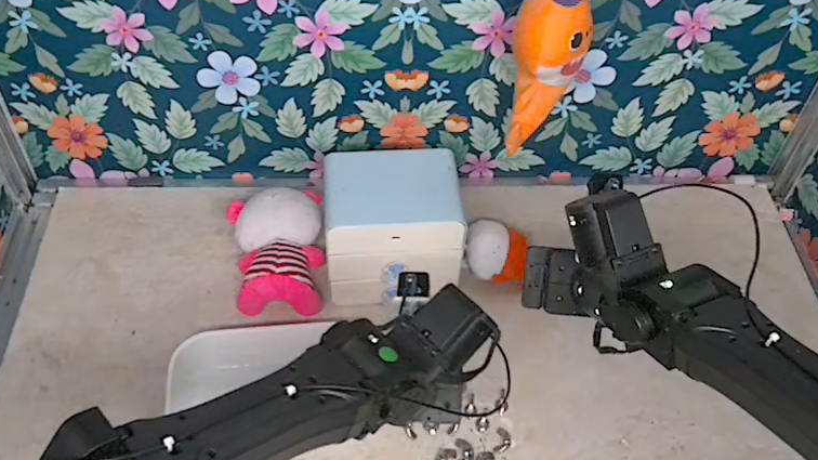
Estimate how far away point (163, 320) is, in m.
1.051
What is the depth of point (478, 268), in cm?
107.2
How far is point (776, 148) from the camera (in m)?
1.226
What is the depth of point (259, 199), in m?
1.123
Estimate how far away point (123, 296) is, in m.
1.102
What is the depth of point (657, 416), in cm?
97.8
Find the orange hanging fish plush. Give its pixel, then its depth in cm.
(555, 14), 93.5 cm
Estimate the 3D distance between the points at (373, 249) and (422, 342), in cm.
33.9
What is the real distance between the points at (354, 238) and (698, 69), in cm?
55.4
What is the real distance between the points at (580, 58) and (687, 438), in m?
0.484
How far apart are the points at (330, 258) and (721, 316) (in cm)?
50.7
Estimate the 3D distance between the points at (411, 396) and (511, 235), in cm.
53.7
